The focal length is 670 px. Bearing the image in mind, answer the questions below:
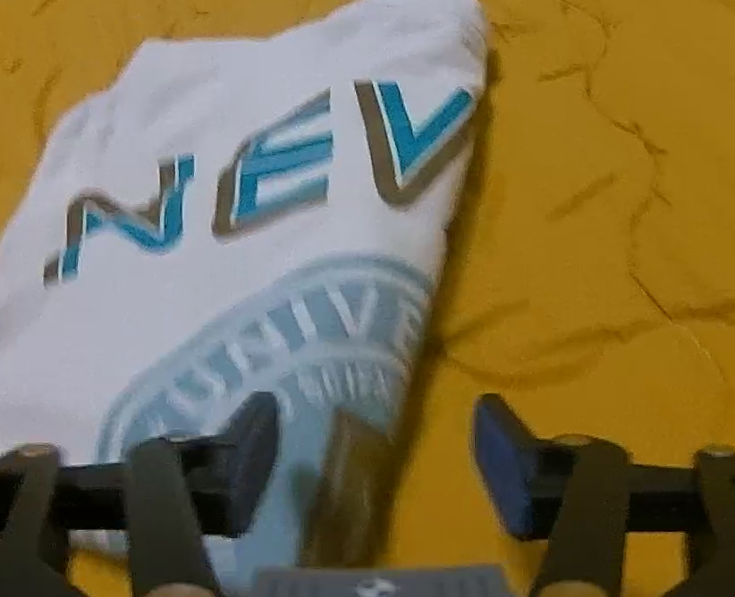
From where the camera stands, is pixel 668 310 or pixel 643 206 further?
pixel 643 206

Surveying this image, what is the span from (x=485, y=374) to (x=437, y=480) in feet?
0.137

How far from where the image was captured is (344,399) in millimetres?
197

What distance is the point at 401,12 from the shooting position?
325 millimetres

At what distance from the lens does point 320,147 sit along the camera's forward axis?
273 mm

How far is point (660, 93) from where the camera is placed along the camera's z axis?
0.286m

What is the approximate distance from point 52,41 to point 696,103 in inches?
22.60

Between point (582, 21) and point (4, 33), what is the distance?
2.089ft

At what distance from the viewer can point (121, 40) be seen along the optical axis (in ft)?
1.691

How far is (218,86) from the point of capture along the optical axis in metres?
0.343

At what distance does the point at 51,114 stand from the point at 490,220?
366 mm

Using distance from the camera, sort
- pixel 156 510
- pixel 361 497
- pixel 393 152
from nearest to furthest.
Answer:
pixel 156 510 → pixel 361 497 → pixel 393 152

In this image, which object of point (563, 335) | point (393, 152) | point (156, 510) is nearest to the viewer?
point (156, 510)

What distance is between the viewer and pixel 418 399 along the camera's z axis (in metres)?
0.228

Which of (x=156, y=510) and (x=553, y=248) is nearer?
(x=156, y=510)

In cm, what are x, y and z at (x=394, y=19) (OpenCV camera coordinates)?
(1.4, -14.4, 32.4)

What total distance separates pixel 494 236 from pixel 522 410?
0.080m

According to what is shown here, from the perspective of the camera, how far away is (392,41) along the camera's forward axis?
0.313 m

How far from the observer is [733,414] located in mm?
187

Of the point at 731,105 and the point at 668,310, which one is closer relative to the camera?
the point at 668,310

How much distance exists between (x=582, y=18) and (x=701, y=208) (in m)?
0.164

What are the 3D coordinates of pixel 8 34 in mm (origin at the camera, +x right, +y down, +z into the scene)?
(-410, -292, 638)

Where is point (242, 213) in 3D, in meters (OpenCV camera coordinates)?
(-0.050, -0.034, 0.263)
